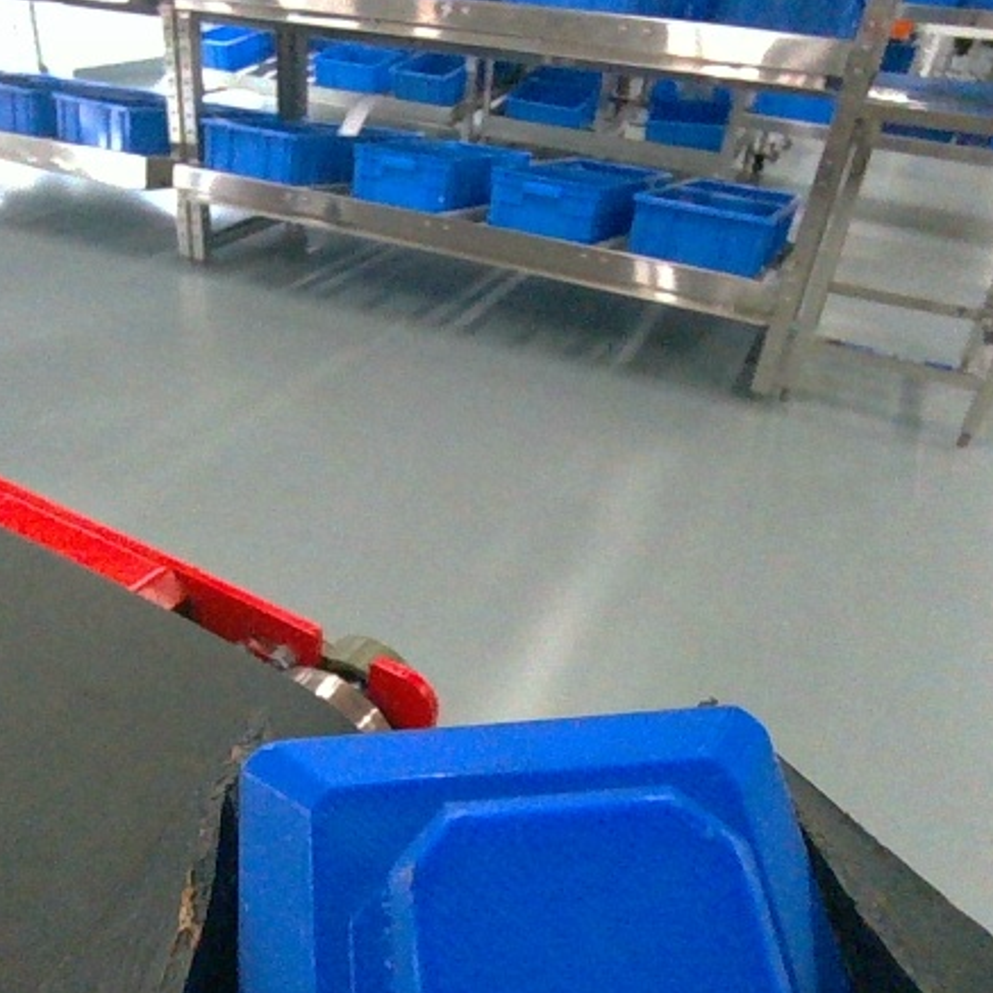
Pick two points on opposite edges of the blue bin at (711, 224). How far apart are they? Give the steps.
Real span: about 39.5 cm
Opposite edges: (637, 209), (784, 239)
Apparent span = sqrt((784 - 637)^2 + (239 - 209)^2) = 150 px
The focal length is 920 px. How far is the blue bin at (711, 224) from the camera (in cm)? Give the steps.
Depth = focal length * real span / apparent span = 920 * 39.5 / 150 = 242.3 cm
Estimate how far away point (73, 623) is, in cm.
48.1
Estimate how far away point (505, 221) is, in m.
2.63
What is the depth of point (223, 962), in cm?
7.1
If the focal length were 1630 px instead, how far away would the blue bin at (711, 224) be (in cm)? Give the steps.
Depth = focal length * real span / apparent span = 1630 * 39.5 / 150 = 429.2 cm
